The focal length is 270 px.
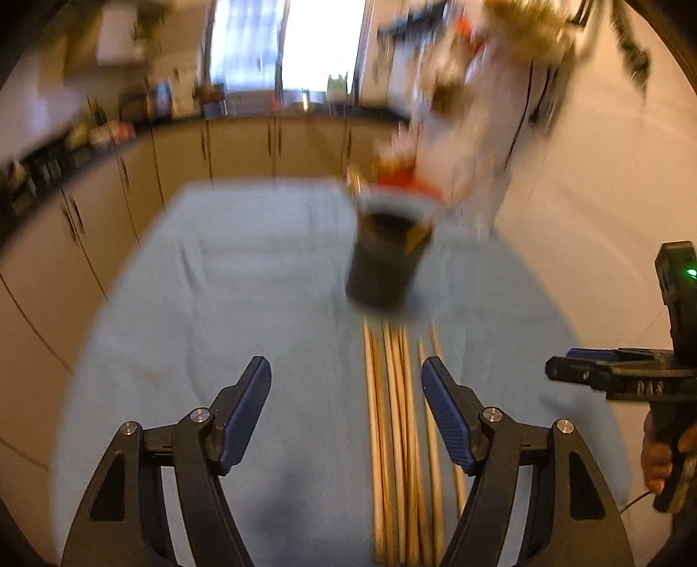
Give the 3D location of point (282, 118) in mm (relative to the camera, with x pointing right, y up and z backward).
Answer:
(-325, 864, -1119)

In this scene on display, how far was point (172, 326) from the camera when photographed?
24.7 centimetres

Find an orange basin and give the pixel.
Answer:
(405,183)

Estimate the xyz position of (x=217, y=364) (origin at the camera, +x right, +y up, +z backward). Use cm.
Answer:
(-12.4, -7.0, -22.8)

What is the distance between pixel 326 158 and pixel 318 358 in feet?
4.297

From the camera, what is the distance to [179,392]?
0.648 feet

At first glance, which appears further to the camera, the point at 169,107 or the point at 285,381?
the point at 169,107

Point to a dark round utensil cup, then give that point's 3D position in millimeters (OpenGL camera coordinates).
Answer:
(384, 262), at (35, 27, -254)

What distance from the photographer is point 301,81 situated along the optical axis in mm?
1442

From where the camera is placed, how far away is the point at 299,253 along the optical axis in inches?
14.49

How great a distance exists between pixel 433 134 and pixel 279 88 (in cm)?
118.5

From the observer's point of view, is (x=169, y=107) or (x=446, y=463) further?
(x=169, y=107)

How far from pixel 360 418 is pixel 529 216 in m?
0.649

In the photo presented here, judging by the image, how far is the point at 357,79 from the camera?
4.644 ft

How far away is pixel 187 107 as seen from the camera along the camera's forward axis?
1071 millimetres

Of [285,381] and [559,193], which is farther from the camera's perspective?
[559,193]

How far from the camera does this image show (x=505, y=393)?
24.4cm

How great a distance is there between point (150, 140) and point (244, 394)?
1602mm

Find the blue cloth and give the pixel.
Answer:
[218, 305]

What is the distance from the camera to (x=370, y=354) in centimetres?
26.5
